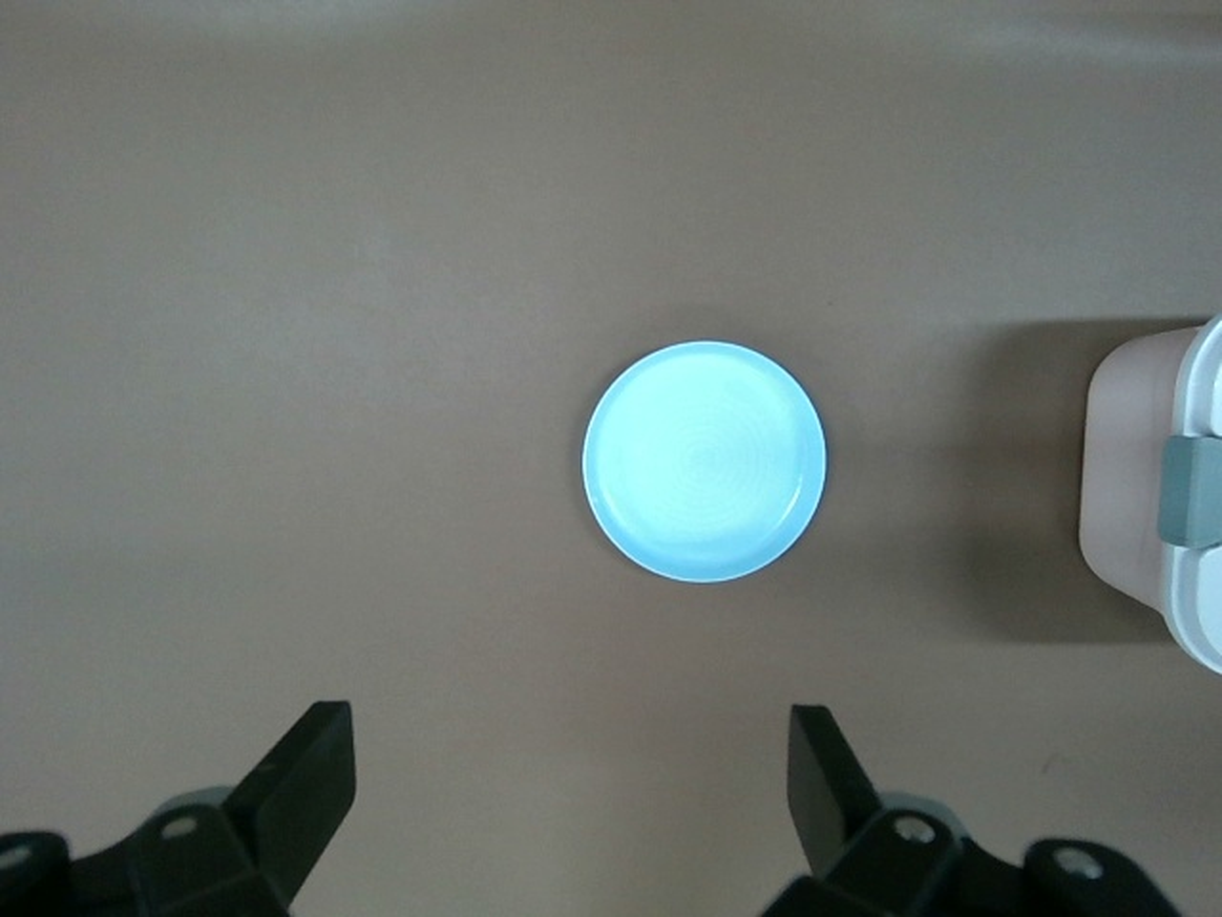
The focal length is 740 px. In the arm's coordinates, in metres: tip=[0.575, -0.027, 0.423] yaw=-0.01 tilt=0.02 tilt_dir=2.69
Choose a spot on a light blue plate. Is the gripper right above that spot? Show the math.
Light blue plate: pixel (707, 449)
Going straight down, the gripper lands at: (613, 503)
Offset right in the image ≈ 0.075 m
Offset up in the image ≈ 0.041 m
Image right, in the arm's axes = (cos(yaw), sin(yaw)) = (cos(-0.01), sin(-0.01)) = (1.000, -0.010)
Image up, in the arm's axes = (-sin(yaw), cos(yaw)) = (0.010, 1.000)
Move = offset right × image right + offset up × image up = 0.075 × (1.000, -0.010) + 0.041 × (0.010, 1.000) = (0.075, 0.040) m
Target = tip + move = (0.575, -0.027) + (0.075, 0.040) = (0.650, 0.013) m
Distance to move = √(0.075² + 0.040²) = 0.085 m
Lined up (within 0.02 m)? 0.085 ≥ 0.02, so no
